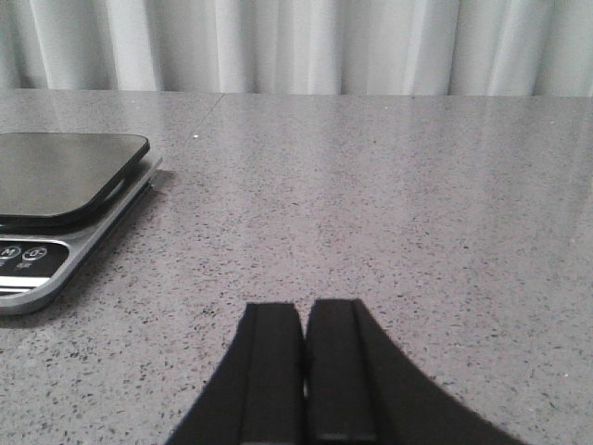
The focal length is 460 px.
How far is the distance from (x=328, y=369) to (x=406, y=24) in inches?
25.61

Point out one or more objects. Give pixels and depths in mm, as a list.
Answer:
- scale [56, 223]: 263 mm

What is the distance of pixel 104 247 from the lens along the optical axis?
297mm

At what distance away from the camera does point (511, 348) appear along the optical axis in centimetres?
21.8

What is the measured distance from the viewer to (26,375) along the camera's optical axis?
0.20m

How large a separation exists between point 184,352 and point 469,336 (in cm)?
13.7

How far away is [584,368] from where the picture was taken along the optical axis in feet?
0.68

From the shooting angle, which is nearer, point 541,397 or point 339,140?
point 541,397

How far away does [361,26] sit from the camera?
0.65 m

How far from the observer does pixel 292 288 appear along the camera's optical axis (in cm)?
25.9

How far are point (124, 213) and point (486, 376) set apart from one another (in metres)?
0.25

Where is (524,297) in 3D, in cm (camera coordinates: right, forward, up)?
(12.7, 25.3, -4.7)

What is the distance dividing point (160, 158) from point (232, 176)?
0.06 m

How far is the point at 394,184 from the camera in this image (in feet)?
1.26

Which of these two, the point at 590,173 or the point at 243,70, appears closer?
the point at 590,173

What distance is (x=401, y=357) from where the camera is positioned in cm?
8.3

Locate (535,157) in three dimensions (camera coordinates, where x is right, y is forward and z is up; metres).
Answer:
(0.232, 0.442, 0.052)

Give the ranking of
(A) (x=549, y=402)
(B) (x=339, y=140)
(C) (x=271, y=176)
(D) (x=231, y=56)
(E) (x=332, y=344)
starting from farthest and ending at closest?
(D) (x=231, y=56) > (B) (x=339, y=140) > (C) (x=271, y=176) > (A) (x=549, y=402) > (E) (x=332, y=344)
